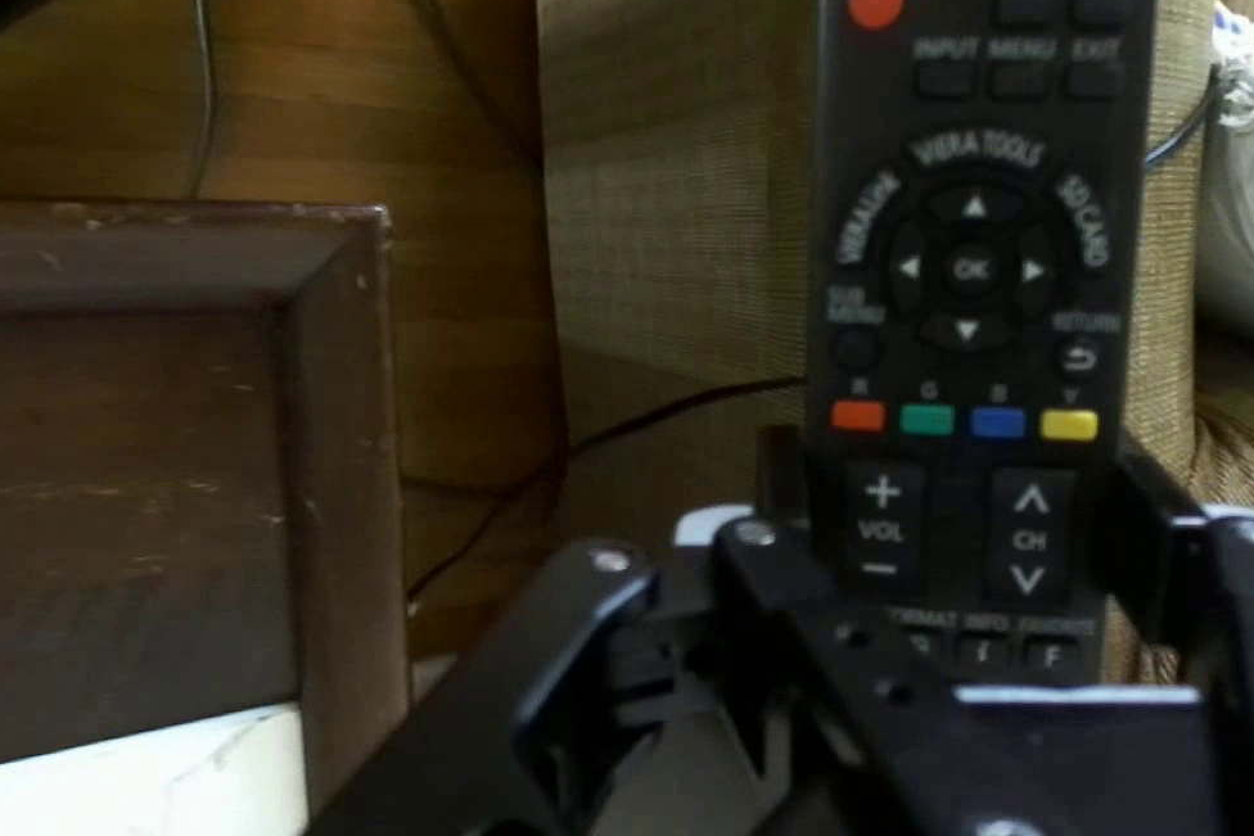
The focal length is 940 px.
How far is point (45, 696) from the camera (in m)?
0.288
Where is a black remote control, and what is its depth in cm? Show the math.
Pixel: (987, 5)
Edge pixels: (811, 284), (1130, 302)
Span in pixels = √((1130 − 811)² + (302 − 284)²) = 320 px
Actual span ≈ 4.7 cm
Depth = focal length × actual span / span in pixels = 940 × 4.7 / 320 = 13.8 cm
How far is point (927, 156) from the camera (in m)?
0.137
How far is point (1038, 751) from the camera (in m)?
0.088
